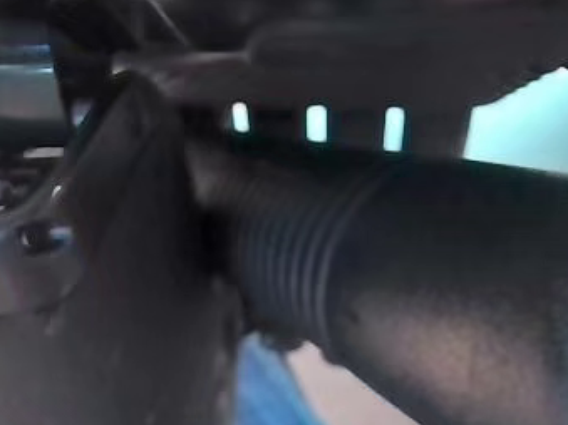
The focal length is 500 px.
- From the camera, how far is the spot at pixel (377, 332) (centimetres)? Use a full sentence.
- The spot at pixel (377, 332) is at a depth of 6.5cm.
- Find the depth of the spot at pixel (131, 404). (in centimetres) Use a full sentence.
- Relative to the camera, the spot at pixel (131, 404) sits at a depth of 7.2cm.
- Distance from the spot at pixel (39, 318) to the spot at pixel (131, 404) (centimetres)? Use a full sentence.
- The estimated distance from the spot at pixel (39, 318) to the spot at pixel (131, 404) is 2.1cm.
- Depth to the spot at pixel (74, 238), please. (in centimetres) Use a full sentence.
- The camera is separated from the spot at pixel (74, 238) by 5.9cm.
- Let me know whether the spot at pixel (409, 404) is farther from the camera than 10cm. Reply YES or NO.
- NO
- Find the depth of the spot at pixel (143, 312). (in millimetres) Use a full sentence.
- Relative to the camera, the spot at pixel (143, 312) sits at a depth of 70mm.
